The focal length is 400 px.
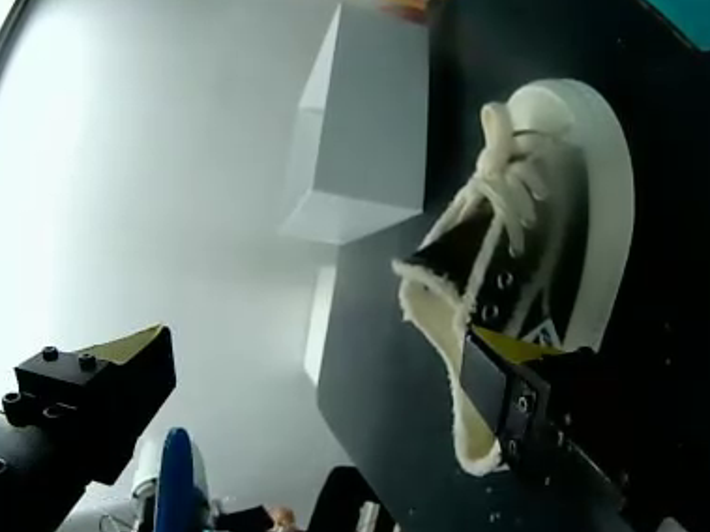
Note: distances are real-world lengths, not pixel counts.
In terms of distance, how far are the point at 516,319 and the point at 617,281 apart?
0.229 ft

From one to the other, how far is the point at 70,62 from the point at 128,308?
1248 millimetres

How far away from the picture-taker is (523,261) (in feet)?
0.63

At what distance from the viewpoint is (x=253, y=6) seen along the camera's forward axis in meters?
1.64

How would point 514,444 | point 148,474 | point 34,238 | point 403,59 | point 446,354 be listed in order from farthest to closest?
1. point 34,238
2. point 403,59
3. point 148,474
4. point 446,354
5. point 514,444

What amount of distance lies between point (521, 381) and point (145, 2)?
2.23 metres

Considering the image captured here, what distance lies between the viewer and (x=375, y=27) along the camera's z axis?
484 millimetres

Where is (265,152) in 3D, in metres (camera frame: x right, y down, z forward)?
(-0.400, -0.500, 1.678)

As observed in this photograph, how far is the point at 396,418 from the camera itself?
46.1 centimetres

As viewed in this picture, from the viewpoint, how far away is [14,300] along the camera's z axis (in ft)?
4.38

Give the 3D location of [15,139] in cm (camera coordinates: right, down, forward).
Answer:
(-163.1, -53.0, 131.5)

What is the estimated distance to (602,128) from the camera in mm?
184

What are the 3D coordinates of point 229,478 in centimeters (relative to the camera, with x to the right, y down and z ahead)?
(-55.4, 103.5, 162.0)

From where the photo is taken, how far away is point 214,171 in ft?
5.29

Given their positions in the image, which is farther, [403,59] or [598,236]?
[403,59]

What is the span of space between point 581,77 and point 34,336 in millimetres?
2040

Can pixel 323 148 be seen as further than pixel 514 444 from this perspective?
Yes

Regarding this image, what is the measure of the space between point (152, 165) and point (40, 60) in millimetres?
920

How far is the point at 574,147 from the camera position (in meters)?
0.19

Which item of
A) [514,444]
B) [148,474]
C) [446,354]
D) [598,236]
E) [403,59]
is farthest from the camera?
[403,59]

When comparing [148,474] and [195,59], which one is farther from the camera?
[195,59]

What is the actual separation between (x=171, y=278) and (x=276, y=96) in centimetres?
95.5

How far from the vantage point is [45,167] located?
4.518 feet
